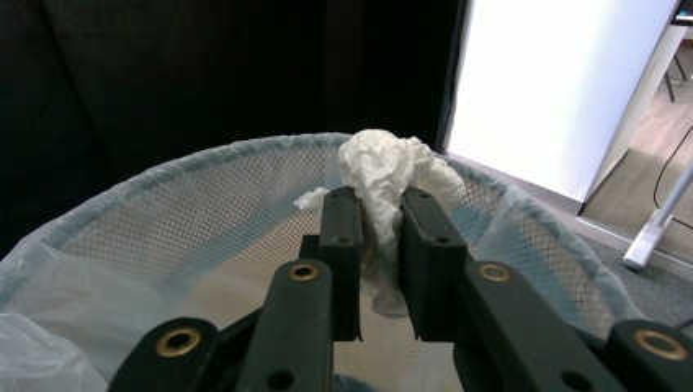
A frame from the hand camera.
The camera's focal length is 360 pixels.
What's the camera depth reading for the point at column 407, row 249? 0.09 m
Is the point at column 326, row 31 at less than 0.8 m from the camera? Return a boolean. false
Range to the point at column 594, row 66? 1.34 m
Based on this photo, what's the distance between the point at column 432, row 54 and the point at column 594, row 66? 0.61 m
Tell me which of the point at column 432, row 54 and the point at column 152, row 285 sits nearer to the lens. the point at column 152, row 285
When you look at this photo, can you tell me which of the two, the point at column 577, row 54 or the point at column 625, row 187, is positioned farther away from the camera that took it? the point at column 625, row 187
